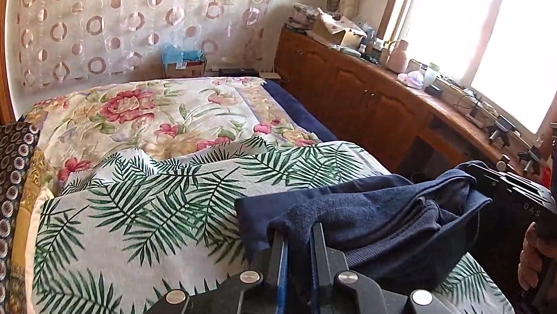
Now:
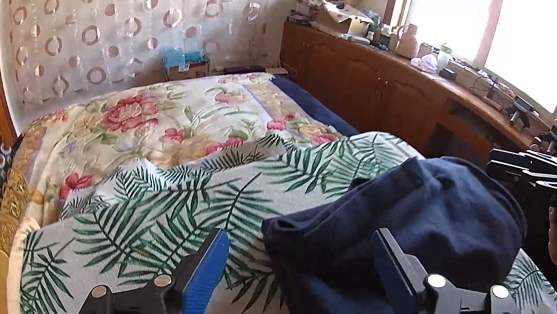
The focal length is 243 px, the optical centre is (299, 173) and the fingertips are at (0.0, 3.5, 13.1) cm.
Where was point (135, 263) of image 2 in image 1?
[138, 225]
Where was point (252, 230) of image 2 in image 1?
[228, 208]
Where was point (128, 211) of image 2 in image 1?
[134, 187]
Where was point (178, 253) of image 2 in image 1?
[171, 220]
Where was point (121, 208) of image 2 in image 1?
[129, 185]
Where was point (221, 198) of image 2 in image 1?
[207, 183]
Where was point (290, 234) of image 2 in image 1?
[252, 208]
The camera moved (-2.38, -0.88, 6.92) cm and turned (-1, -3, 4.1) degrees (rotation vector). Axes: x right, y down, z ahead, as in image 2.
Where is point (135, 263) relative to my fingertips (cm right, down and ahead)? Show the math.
Match in image 1: (138, 225)
Lens distortion: too large to triangulate
Estimated depth ≈ 14.8 cm
Right of the camera ≈ -12.8 cm
Down from the camera ≈ 7.0 cm
From the fingertips = (right, down, depth) - fingertips = (-12.8, 7.0, 14.8) - (0.0, 3.5, 13.1) = (-12.8, 3.5, 1.7) cm
Between the fingers? no
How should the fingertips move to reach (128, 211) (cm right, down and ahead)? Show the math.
Match in image 1: (134, 187)
Lens distortion: significant, but it mostly cancels in the depth
With the camera's turn undone = (134, 187) rotated by (1, 3, -4.1) degrees = (153, 193)
Parallax in x = 153 - 128 = 25 px
Pixels from centre = 153 - 299 = -146 px
Depth = (focal length · move right - pixels from centre · move ahead) / parallax = (243 · (-2.38) - (-146) · 6.92) / 25 = (-578.34 - (-1010.32)) / 25 = 431.98 / 25 = 17.3 cm
Right of the camera ≈ -15.0 cm
Down from the camera ≈ 3.3 cm
From the fingertips = (right, down, depth) - fingertips = (-15.0, 3.3, 17.3) - (0.0, 3.5, 13.1) = (-15.0, -0.2, 4.2) cm
Between the fingers? no
